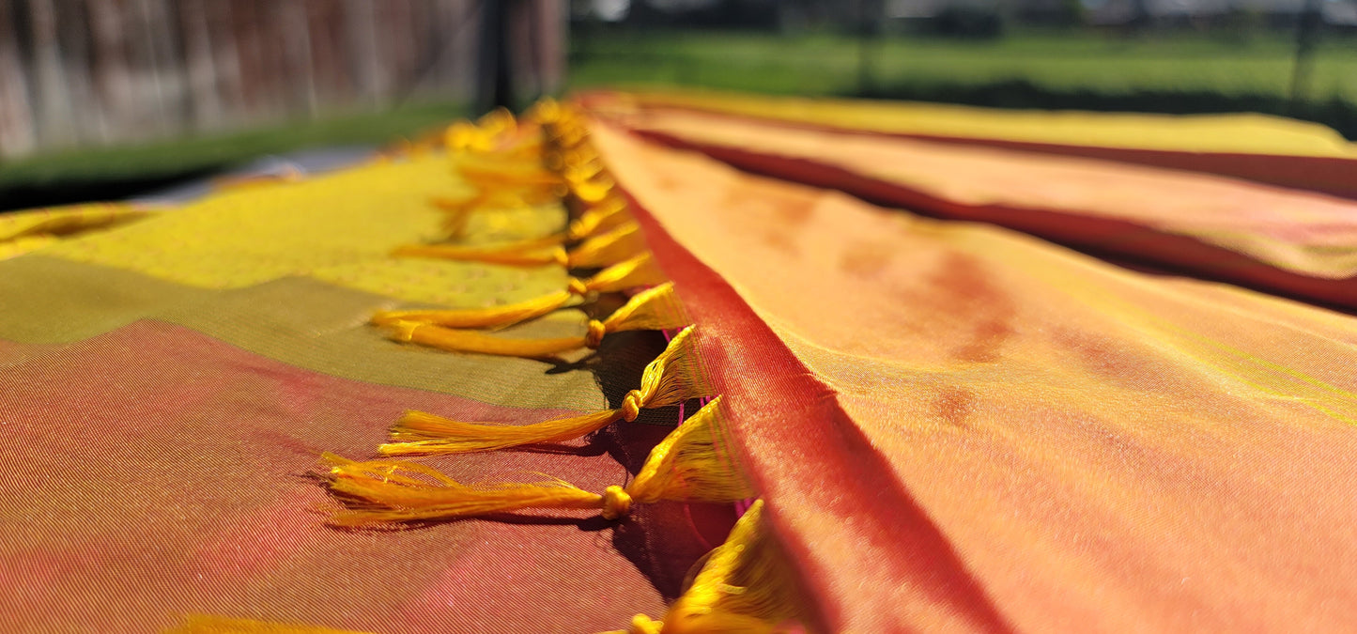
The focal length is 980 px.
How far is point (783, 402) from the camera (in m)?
0.180
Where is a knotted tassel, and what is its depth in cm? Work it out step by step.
Pixel: (447, 497)
Edges: (337, 493), (735, 465)
Apparent size = √((735 - 337)² + (493 - 465)²) = 399 px
Physical size ≈ 7.0 cm
Depth = focal length × physical size / apparent size = 980 × 7.0 / 399 = 17.2 cm
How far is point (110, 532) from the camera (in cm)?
16.4
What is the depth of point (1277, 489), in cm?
16.5
